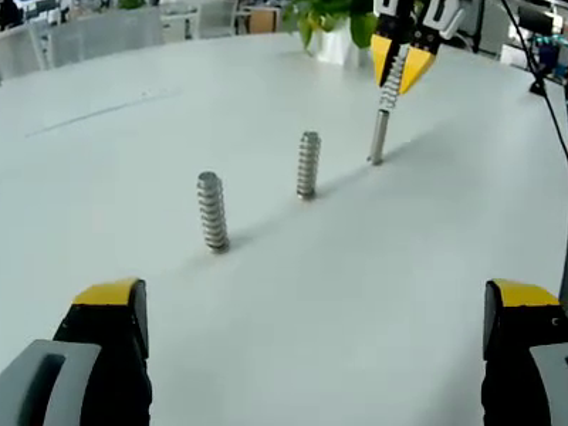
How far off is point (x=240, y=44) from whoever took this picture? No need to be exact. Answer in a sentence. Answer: The depth is 35 in.
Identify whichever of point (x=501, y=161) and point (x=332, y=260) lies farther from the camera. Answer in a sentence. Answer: Point (x=501, y=161) is deeper.
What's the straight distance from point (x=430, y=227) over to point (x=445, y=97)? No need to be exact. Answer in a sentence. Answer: The distance is about 17 in.
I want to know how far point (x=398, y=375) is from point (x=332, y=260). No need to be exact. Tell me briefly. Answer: Around 4 in.
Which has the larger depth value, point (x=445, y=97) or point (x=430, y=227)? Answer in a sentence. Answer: Point (x=445, y=97) sits farther back.
